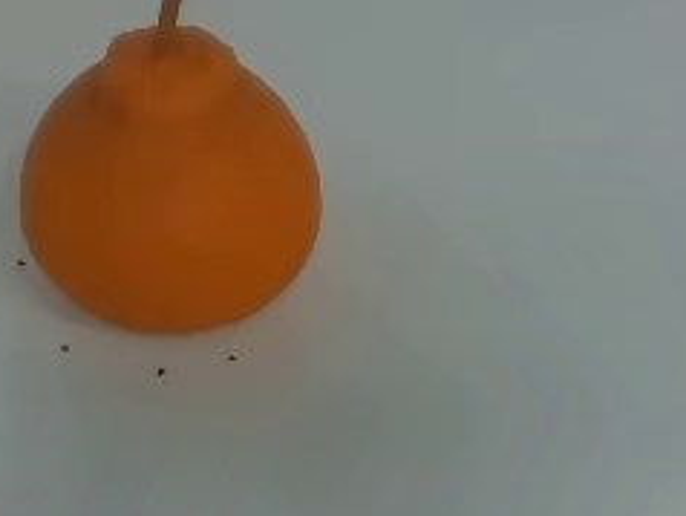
Let me know whether the orange at pixel x=171, y=203 exceeds 170 mm in width. Reply YES or NO. -> NO
How far is the orange at pixel x=171, y=203 from me, looking through this camera? Tell me briefly. -> It's 429 mm away.
